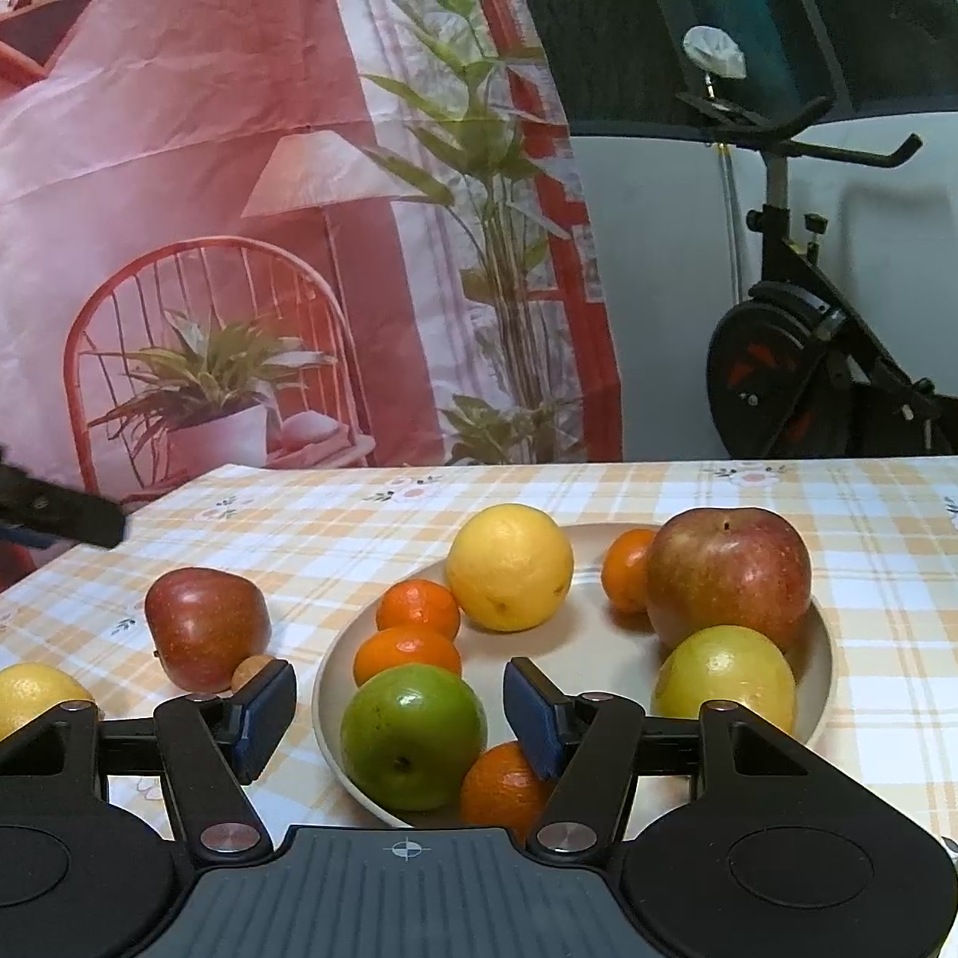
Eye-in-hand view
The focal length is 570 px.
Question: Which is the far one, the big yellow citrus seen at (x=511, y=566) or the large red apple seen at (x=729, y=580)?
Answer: The big yellow citrus is more distant.

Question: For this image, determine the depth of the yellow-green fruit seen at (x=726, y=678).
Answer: Estimated at 13.3 cm.

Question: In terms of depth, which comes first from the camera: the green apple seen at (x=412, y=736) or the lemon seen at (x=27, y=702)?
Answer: The green apple is nearer the lens.

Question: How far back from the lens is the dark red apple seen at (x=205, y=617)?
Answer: It's about 23.6 cm away.

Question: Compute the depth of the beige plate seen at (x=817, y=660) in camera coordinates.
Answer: Somewhere near 15.4 cm.

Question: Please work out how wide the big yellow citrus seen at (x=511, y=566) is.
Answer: roughly 5.4 cm

